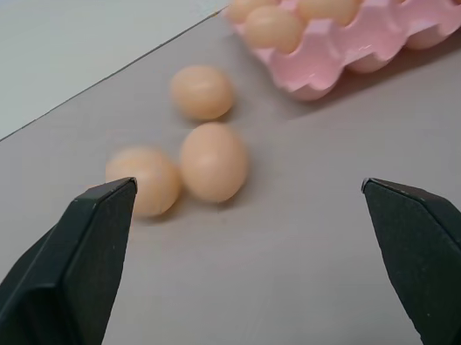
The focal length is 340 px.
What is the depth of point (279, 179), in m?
0.202
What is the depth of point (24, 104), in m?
0.321
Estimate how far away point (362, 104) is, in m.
0.226
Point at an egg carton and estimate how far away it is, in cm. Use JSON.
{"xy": [387, 26], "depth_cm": 23.4}
